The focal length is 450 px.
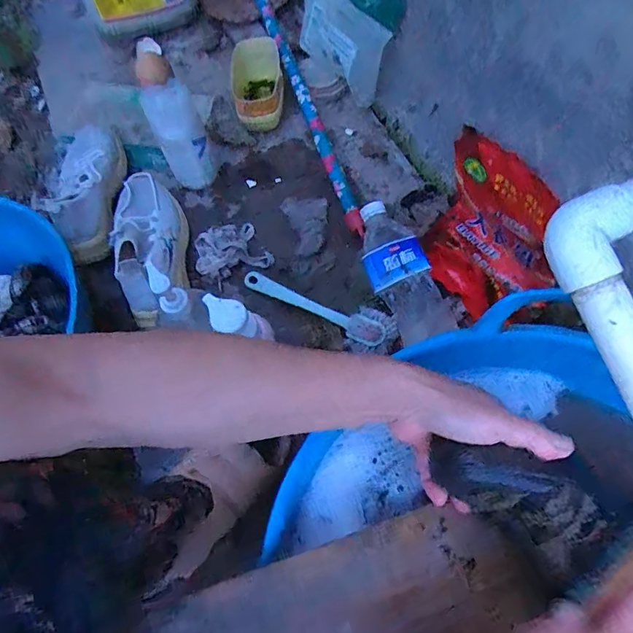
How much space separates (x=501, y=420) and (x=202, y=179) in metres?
0.56

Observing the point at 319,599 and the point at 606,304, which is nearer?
the point at 606,304

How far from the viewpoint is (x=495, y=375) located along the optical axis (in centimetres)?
42.6

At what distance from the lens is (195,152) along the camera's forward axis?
0.65 metres

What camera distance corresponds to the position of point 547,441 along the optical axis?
29.4cm

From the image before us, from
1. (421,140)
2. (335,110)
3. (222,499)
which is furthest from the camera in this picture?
(335,110)

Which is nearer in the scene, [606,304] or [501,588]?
[606,304]

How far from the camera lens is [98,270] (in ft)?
2.17

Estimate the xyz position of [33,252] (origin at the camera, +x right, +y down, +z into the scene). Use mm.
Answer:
(-376, -85, 605)

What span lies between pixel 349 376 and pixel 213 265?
382 millimetres

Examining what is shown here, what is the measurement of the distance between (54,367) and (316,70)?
27.16 inches

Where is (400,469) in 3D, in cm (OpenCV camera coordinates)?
(7.2, 13.2, 39.4)

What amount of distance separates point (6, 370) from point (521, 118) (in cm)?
51.0

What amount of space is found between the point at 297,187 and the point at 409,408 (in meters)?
0.47

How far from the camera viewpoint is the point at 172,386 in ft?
0.85

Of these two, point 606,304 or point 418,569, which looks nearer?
point 606,304

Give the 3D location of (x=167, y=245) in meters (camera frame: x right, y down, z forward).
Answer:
(-0.197, -0.094, 0.600)

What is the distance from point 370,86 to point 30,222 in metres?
0.54

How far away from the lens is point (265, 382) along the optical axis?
28.0 cm

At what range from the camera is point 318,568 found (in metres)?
0.31

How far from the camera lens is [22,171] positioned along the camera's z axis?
32.96 inches

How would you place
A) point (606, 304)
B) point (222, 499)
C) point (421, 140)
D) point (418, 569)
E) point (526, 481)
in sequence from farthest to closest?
1. point (421, 140)
2. point (222, 499)
3. point (418, 569)
4. point (526, 481)
5. point (606, 304)

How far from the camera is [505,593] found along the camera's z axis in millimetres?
340
